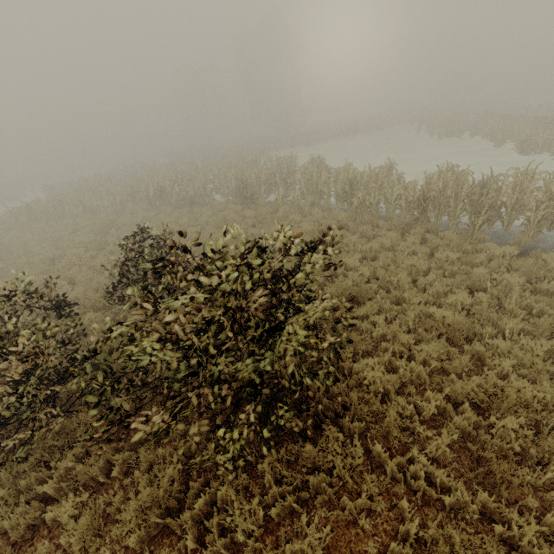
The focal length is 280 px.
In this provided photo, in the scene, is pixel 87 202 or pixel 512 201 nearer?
pixel 512 201

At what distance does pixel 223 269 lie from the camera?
3.93 m

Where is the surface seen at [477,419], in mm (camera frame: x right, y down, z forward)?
(3190, 2267, 4410)

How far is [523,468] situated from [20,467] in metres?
8.12

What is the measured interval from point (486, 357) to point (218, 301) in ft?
17.9

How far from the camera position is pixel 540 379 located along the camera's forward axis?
16.0ft

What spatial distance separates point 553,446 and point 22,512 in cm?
808

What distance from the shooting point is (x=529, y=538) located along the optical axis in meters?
3.18

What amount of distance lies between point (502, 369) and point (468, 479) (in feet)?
6.91

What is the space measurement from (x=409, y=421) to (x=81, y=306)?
9.83 meters

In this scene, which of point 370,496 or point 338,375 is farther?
point 338,375

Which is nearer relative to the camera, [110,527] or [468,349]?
[110,527]

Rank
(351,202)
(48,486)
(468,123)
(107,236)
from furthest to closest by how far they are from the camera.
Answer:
(468,123)
(107,236)
(351,202)
(48,486)

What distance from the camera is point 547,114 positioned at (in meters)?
27.8

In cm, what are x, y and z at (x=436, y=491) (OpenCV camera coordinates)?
(227, 304, 394)

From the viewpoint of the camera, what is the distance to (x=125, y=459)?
4891 millimetres

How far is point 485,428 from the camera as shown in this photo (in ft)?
14.6

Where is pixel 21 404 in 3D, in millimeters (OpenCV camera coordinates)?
(-4383, 2188, 4746)

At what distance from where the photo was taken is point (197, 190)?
1909 centimetres

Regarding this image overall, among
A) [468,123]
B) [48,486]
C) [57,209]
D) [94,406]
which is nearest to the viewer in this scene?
[94,406]

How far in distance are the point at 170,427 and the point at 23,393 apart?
140 inches

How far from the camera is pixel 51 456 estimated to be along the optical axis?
530 centimetres

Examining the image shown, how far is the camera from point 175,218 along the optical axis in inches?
687
